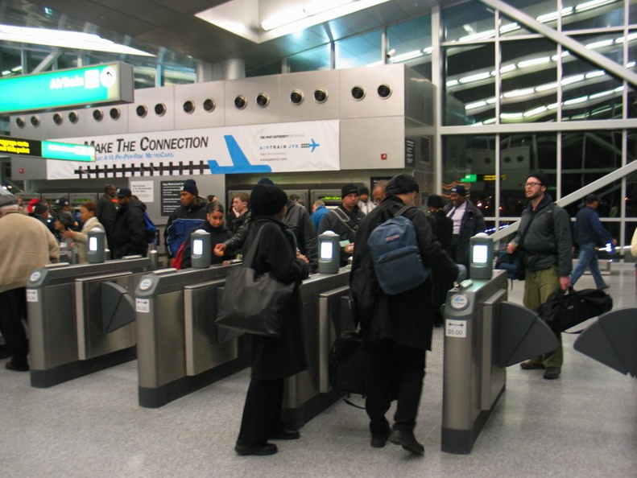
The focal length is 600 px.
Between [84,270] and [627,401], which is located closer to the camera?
[627,401]

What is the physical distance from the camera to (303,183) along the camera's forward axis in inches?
469

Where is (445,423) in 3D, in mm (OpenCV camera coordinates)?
(722, 1049, 3426)

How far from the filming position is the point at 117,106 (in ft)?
44.0

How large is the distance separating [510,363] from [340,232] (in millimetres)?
2493

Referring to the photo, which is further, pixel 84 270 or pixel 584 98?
pixel 584 98

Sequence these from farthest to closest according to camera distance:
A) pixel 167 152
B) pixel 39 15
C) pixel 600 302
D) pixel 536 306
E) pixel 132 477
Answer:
pixel 167 152 → pixel 39 15 → pixel 536 306 → pixel 600 302 → pixel 132 477

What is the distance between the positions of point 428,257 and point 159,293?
201cm

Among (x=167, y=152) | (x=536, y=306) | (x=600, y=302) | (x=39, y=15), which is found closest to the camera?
(x=600, y=302)

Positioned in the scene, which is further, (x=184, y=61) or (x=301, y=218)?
(x=184, y=61)

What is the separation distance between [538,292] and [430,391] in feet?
3.89

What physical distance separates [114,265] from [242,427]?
2.65 meters

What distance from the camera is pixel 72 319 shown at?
501cm

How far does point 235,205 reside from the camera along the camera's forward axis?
6.38 metres

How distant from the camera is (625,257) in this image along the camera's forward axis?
12758mm

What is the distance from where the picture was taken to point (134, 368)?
5.36m

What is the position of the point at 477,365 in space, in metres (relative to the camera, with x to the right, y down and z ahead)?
(0.94, 0.75, 3.55)

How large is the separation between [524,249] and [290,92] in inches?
309

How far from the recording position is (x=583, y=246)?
29.7ft

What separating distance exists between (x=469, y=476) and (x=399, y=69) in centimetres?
884

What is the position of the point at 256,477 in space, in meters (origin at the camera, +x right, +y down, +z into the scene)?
(-0.32, 1.24, 3.12)

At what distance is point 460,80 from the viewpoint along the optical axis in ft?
42.8

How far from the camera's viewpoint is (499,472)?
316cm
